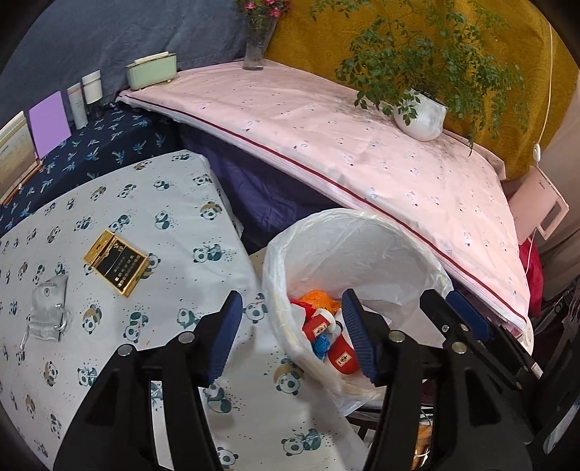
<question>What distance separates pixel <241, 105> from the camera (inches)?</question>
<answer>Close to 18.0 inches.</answer>
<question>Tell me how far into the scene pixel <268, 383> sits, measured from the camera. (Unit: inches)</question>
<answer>About 6.6 inches.</answer>
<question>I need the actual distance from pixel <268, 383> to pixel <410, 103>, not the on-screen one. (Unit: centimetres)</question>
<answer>They're about 65.6 centimetres apart.</answer>
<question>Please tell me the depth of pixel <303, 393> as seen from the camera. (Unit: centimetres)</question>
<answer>It's roughly 16.5 centimetres from the lens.</answer>
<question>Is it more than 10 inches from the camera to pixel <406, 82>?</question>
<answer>Yes.</answer>
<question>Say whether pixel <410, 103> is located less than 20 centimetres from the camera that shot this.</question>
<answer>No.</answer>
